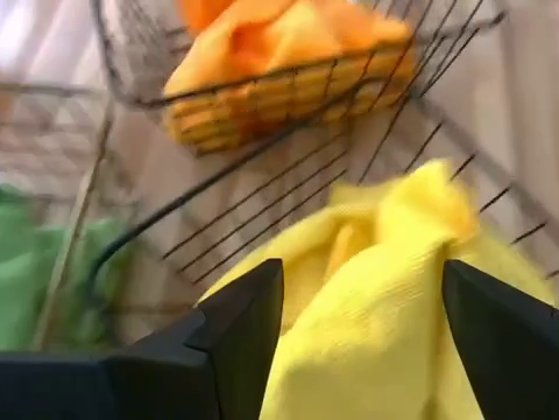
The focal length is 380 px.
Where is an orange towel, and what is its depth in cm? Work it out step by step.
Location: (267, 35)
Edge pixels: (171, 75), (410, 75)
Size in pixels = 410 - 171 = 239 px
Physical size ≈ 20.1 cm
Distance = focal length · physical size / size in pixels = 380 · 20.1 / 239 = 32.0 cm
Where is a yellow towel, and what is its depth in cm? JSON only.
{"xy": [368, 365], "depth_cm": 18.3}
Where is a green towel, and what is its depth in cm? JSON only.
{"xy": [8, 249], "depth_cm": 22.0}
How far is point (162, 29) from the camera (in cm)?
39.8
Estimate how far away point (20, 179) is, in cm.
33.0
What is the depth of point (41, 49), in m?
0.378
